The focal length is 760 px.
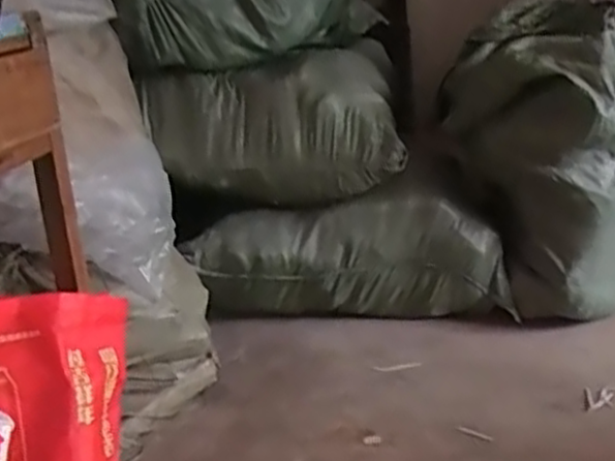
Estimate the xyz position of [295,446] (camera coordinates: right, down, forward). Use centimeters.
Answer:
(-2.3, 40.4, 142.3)

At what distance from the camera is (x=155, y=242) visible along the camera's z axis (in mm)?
1447

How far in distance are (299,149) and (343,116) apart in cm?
12.4

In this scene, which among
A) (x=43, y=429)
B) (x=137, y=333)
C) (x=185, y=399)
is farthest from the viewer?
(x=185, y=399)

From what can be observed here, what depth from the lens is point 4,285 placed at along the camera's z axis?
1311mm

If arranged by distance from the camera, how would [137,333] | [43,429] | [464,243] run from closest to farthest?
[43,429] < [137,333] < [464,243]

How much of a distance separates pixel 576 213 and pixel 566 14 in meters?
0.534

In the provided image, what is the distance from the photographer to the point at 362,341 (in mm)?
1764

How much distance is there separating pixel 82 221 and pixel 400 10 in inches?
62.73

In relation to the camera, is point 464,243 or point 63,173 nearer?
point 63,173

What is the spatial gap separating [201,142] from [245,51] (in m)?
0.230

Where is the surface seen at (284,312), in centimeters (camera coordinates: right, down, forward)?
(-5.6, 20.3, 187.4)

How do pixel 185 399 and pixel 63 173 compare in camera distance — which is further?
pixel 185 399

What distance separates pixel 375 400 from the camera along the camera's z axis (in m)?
1.537

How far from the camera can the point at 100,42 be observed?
1.453 m

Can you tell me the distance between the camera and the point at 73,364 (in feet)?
4.103

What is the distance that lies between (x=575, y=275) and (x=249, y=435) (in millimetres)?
789

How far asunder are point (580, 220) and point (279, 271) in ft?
2.261

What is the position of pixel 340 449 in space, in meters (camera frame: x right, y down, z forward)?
(0.061, 0.402, 1.396)

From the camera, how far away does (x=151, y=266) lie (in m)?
1.416

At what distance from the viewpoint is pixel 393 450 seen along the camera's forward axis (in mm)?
1393

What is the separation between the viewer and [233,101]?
1.714m
